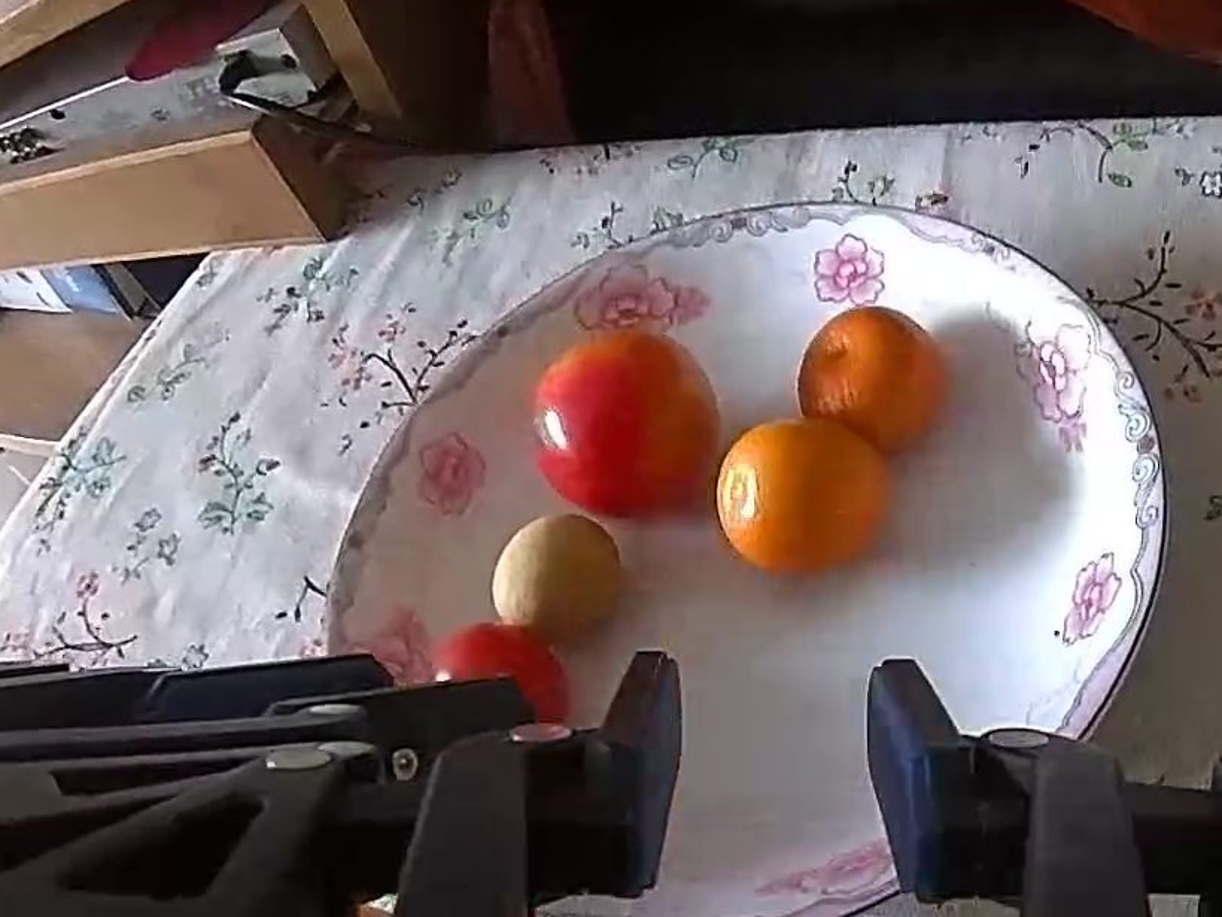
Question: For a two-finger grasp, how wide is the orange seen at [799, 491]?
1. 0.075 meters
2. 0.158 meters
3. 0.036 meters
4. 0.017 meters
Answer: 3.

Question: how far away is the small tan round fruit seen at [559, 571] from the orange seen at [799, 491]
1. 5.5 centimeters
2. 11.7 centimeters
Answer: 1.

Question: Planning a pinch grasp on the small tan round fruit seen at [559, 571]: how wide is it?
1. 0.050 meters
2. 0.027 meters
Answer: 2.

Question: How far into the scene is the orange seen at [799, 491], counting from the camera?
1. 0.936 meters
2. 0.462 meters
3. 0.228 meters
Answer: 3.

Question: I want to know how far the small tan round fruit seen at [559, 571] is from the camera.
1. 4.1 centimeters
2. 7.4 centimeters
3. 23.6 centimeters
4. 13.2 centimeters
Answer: 3.

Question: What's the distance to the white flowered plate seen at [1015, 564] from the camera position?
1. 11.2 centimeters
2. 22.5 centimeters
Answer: 2.

